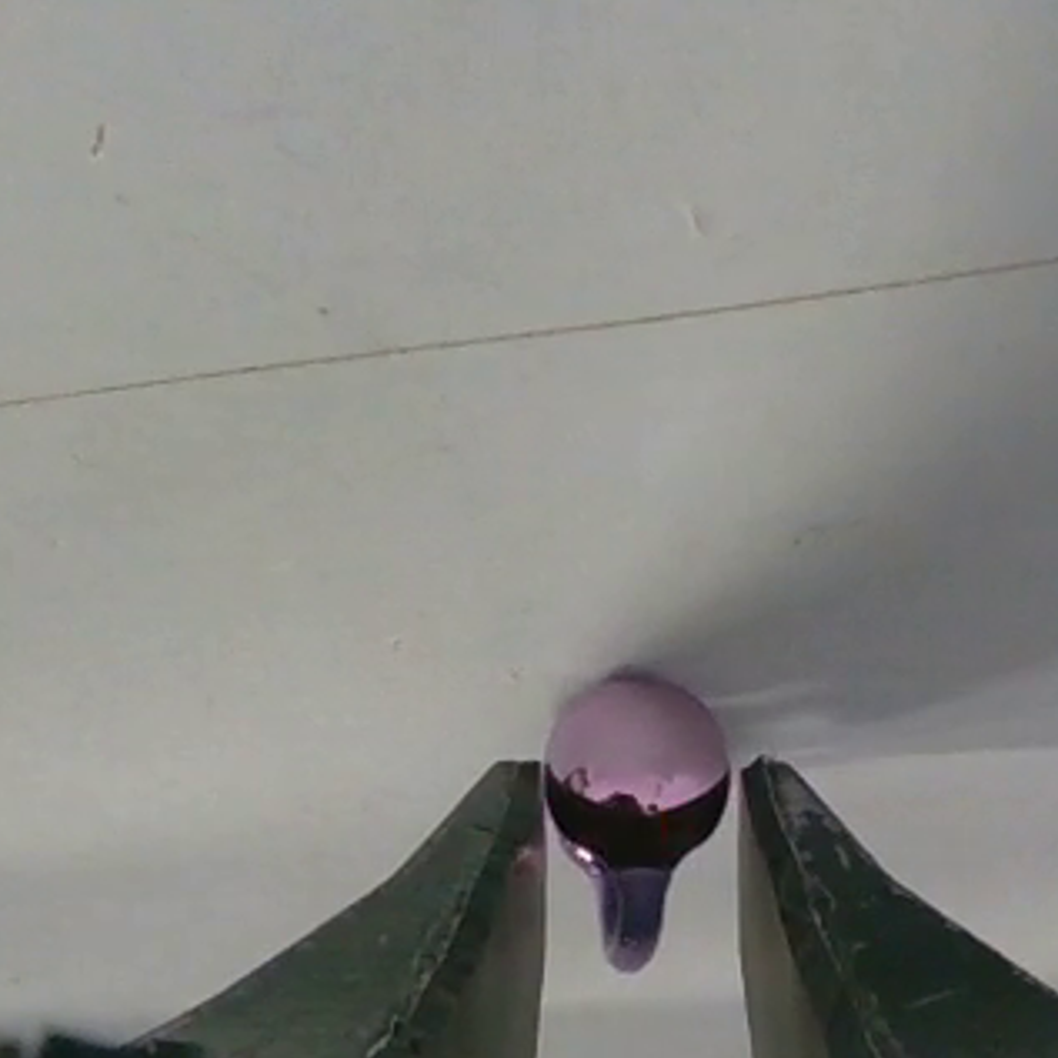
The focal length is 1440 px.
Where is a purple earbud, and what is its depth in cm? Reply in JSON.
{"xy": [639, 762], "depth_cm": 13.9}
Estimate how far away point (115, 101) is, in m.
0.084
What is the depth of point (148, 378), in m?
0.105
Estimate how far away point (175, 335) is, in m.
0.101
